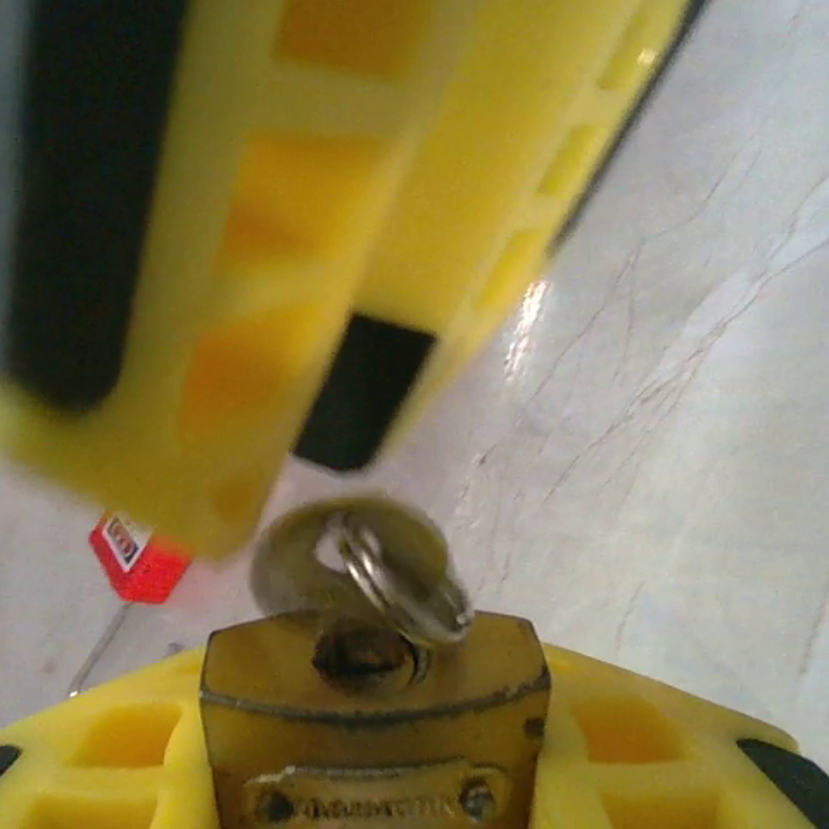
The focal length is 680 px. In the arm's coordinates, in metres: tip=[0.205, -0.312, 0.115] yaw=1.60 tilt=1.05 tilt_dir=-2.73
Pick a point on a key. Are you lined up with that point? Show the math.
Key: at (344, 555)
Going straight down, the gripper lands at: (588, 712)
Offset right in the picture ~ 0.014 m, ignoring height (the point only appears left of the landing spot because of the viewpoint)
Offset up in the picture ~ 0.008 m
Picture right, in the arm's axes = (cos(yaw), sin(yaw)) = (cos(1.60), sin(1.60)) = (-0.029, 1.000)
Picture up, in the arm's axes = (-sin(yaw), cos(yaw)) = (-1.000, -0.029)
Move = offset right * picture right + offset up * picture up = 0.014 * (-0.029, 1.000) + 0.008 * (-1.000, -0.029) = (-0.008, 0.014) m
Goal = tip + move = (0.205, -0.312) + (-0.008, 0.014) = (0.197, -0.298) m
Distance to move = sqrt((-0.008)**2 + 0.014**2) = 0.016 m
Lined up (within 0.02 m)? 0.016 < 0.02, so yes
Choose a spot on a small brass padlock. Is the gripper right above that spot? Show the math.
Small brass padlock: at (375, 717)
Going straight down, the gripper lands at: (588, 712)
Offset right in the picture ~ 0.018 m, ignoring height (the point only appears left of the landing spot because of the viewpoint)
Offset up in the picture ~ -0.008 m
Picture right, in the arm's axes = (cos(yaw), sin(yaw)) = (cos(1.60), sin(1.60)) = (-0.029, 1.000)
Picture up, in the arm's axes = (-sin(yaw), cos(yaw)) = (-1.000, -0.029)
Move = offset right * picture right + offset up * picture up = 0.018 * (-0.029, 1.000) + (-0.008) * (-1.000, -0.029) = (0.007, 0.018) m
Goal = tip + move = (0.205, -0.312) + (0.007, 0.018) = (0.212, -0.294) m
Distance to move = sqrt(0.007**2 + 0.018**2) = 0.019 m
Lined up (within 0.02 m)? 0.019 < 0.02, so yes
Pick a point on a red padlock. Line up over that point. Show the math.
Red padlock: at (137, 553)
Going straight down, the gripper lands at: (588, 712)
Offset right in the picture ~ -0.154 m
Offset up in the picture ~ 0.061 m
Picture right, in the arm's axes = (cos(yaw), sin(yaw)) = (cos(1.60), sin(1.60)) = (-0.029, 1.000)
Picture up, in the arm's axes = (-sin(yaw), cos(yaw)) = (-1.000, -0.029)
Move = offset right * picture right + offset up * picture up = -0.154 * (-0.029, 1.000) + 0.061 * (-1.000, -0.029) = (-0.057, -0.156) m
Goal = tip + move = (0.205, -0.312) + (-0.057, -0.156) = (0.148, -0.468) m
Distance to move = sqrt((-0.057)**2 + (-0.156)**2) = 0.166 m
Lined up before the move (within 0.02 m)? 0.166 >= 0.02, so no
